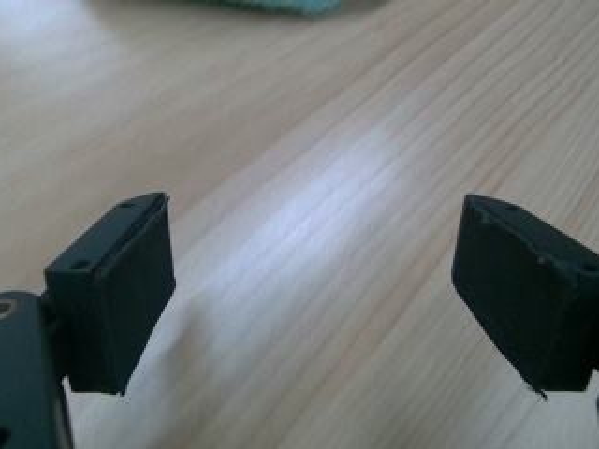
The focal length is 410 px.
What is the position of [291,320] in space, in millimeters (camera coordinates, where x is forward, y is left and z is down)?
(128, 3, 30)

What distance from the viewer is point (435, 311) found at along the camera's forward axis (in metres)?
0.134

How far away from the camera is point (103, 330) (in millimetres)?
68

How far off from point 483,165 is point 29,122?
17.8cm

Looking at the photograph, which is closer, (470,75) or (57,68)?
(57,68)

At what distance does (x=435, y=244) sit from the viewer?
0.478ft

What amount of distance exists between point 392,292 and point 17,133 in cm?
14.8

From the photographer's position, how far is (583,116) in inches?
7.25

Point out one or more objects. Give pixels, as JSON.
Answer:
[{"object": "cloth", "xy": [281, 4]}]

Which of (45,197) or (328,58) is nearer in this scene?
(45,197)

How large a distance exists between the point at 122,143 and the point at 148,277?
0.279ft

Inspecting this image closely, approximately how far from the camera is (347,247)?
141 mm

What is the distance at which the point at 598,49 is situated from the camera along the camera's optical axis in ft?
0.684

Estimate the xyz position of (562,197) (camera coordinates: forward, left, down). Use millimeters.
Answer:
(162, -103, -11)

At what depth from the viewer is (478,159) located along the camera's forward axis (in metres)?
0.166

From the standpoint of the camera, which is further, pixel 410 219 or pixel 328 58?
pixel 328 58

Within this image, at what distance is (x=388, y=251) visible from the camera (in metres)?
0.142

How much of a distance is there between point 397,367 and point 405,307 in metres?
0.019
